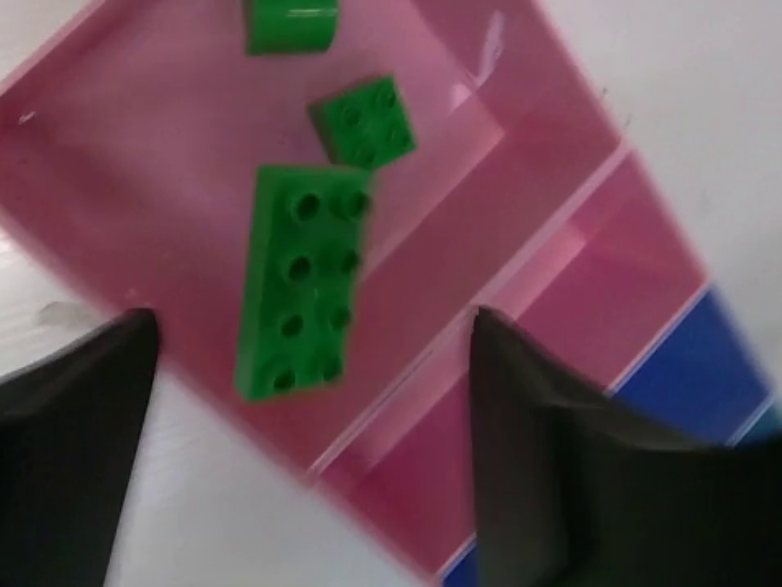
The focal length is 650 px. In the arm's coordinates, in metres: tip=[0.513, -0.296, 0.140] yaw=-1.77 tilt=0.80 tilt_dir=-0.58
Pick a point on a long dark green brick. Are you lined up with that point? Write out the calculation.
Long dark green brick: pixel (302, 282)
Where the gripper would land if lowered straight down: (274, 315)
Offset right in the image ≈ 0.007 m
Offset up in the image ≈ 0.007 m
Image right, in the arm's axes = (cos(yaw), sin(yaw)) = (cos(-1.77), sin(-1.77)) = (-0.198, -0.980)
Image up, in the arm's axes = (-sin(yaw), cos(yaw)) = (0.980, -0.198)
Move = offset right * image right + offset up * image up = 0.007 * (-0.198, -0.980) + 0.007 * (0.980, -0.198) = (0.005, -0.008) m
Target = tip + move = (0.513, -0.296) + (0.005, -0.008) = (0.518, -0.304) m
Length of the move = sqrt(0.005^2 + (-0.008)^2) = 0.009 m
Lined up (within 0.02 m)? 0.009 < 0.02, so yes
